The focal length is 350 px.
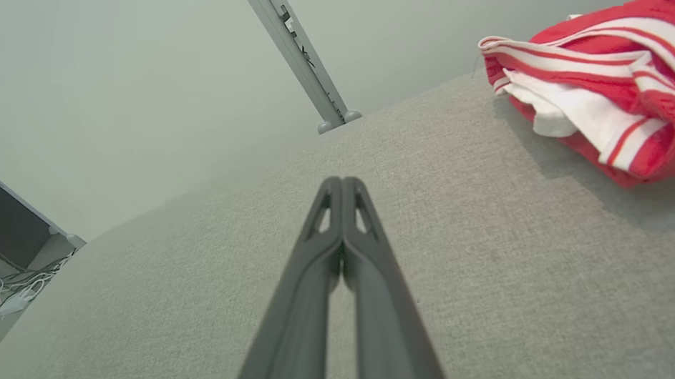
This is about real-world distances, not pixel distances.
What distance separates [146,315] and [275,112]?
547 millimetres

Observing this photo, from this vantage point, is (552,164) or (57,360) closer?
(552,164)

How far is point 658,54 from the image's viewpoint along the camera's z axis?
0.185 m

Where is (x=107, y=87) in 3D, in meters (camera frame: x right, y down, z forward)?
(-0.539, -0.240, 0.819)

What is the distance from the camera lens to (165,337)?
1.054 feet

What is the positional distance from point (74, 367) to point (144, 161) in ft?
2.283

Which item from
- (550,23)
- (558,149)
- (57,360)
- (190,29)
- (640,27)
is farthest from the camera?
(190,29)

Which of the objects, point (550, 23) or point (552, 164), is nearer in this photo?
point (552, 164)

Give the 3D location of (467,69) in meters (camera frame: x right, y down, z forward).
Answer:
(0.264, -0.245, 0.696)

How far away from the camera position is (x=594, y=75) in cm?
20.5

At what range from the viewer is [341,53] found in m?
0.706

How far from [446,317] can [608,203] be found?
12.0cm

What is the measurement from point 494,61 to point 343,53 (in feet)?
1.487

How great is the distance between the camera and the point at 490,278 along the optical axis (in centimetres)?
21.2

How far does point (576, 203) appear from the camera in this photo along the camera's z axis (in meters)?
0.218

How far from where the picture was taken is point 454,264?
0.230 metres

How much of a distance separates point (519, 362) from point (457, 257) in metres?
0.071

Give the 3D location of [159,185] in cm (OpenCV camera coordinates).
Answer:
(-50.2, -1.3, 100.5)

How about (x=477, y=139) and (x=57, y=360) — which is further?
(x=57, y=360)

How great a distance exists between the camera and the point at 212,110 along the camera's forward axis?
826mm

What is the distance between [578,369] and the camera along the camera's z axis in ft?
0.539

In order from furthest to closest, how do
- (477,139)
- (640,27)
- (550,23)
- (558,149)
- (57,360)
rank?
(550,23)
(57,360)
(477,139)
(558,149)
(640,27)

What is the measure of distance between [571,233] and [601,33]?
138 millimetres
